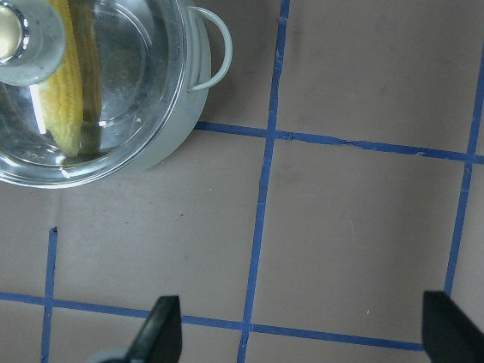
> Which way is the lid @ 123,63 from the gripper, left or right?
left
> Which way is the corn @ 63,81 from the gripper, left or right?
left
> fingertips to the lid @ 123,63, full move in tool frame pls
left: 168 millimeters, then up: 128 millimeters, then forward: 279 millimeters
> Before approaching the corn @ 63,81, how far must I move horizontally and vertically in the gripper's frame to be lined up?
left: 211 millimeters, then up: 105 millimeters
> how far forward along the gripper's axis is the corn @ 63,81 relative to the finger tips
235 millimeters
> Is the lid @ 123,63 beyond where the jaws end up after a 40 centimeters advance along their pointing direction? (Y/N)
N
